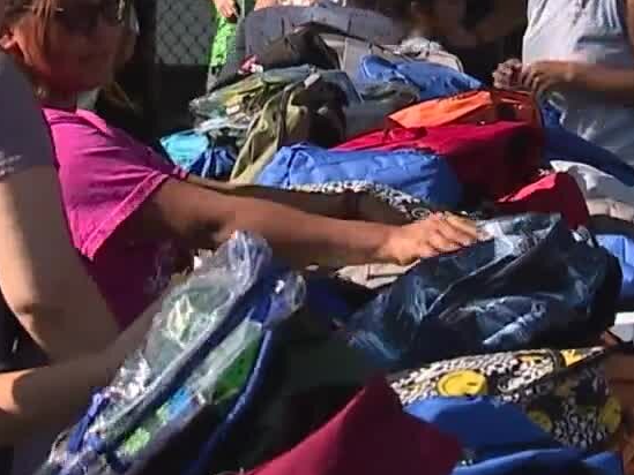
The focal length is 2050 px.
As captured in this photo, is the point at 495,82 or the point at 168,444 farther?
the point at 495,82

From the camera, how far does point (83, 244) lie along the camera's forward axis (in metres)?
3.28

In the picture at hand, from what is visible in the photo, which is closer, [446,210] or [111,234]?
[111,234]

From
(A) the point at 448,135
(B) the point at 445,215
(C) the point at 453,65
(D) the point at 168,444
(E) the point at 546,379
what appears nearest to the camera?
(D) the point at 168,444

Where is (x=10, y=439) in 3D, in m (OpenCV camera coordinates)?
(-0.40, 0.27, 2.70)

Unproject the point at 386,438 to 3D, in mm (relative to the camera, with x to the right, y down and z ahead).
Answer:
(84, 245, 2508)

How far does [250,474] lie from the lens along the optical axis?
2.54 m

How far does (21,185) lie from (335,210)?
2.92ft

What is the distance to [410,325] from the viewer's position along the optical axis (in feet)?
10.5

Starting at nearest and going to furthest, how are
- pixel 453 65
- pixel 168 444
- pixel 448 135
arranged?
pixel 168 444 → pixel 448 135 → pixel 453 65

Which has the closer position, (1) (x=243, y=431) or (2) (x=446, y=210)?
(1) (x=243, y=431)

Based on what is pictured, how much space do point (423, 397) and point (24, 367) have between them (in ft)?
1.92

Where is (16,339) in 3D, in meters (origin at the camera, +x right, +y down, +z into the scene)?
(-0.45, 0.15, 3.04)

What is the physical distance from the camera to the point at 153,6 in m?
10.3

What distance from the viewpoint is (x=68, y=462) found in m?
2.51

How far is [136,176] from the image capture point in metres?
3.27

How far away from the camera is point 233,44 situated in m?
6.24

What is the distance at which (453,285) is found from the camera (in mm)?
3233

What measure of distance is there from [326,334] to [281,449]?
0.20 metres

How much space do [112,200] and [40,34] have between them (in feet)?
0.94

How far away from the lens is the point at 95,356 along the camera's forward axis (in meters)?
2.71

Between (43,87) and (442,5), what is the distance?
3171 millimetres

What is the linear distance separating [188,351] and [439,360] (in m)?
0.69
